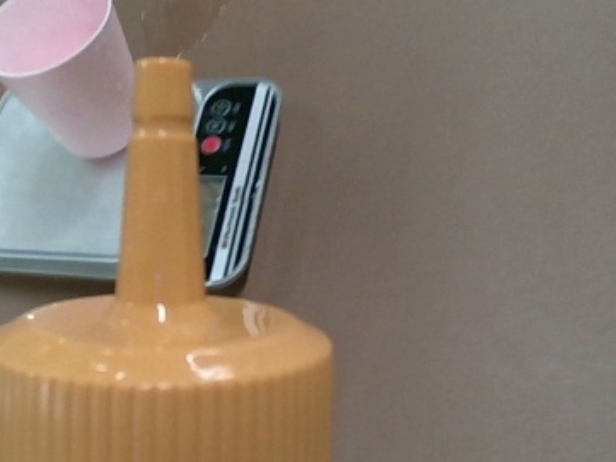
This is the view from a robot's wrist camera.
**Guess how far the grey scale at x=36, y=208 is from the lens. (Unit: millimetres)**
388 millimetres

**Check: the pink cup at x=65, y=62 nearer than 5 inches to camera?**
no

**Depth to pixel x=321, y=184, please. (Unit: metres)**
0.404 metres

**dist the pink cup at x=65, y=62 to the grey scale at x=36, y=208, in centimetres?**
10.8 centimetres

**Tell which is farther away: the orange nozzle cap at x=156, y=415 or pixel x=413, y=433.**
pixel x=413, y=433

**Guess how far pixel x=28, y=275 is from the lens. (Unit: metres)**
0.409 metres

